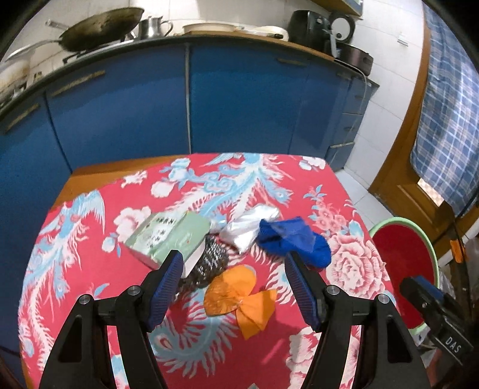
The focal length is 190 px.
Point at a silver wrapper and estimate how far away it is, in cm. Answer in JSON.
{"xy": [248, 227], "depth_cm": 20.3}
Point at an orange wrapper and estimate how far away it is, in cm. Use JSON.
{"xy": [239, 296], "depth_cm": 15.9}
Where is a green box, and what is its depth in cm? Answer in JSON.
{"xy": [168, 236], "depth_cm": 14.6}
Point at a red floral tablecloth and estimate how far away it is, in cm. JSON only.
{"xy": [99, 269], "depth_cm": 17.4}
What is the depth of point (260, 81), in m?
0.49
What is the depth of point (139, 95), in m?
0.35
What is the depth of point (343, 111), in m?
0.82
